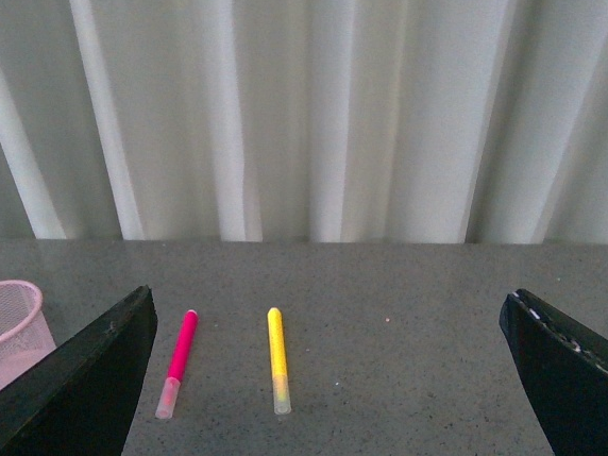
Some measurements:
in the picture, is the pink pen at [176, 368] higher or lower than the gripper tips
lower
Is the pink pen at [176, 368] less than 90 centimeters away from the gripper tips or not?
yes
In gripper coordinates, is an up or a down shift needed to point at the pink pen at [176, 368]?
down
